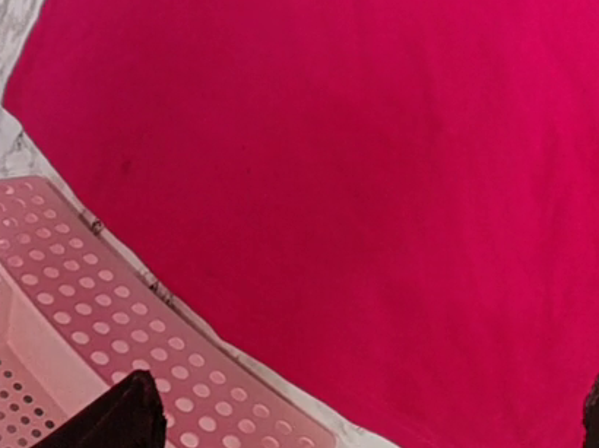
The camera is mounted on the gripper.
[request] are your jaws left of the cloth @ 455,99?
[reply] yep
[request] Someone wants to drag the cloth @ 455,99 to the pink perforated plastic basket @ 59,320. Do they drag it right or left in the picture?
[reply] left
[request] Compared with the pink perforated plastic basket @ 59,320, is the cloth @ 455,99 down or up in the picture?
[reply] up
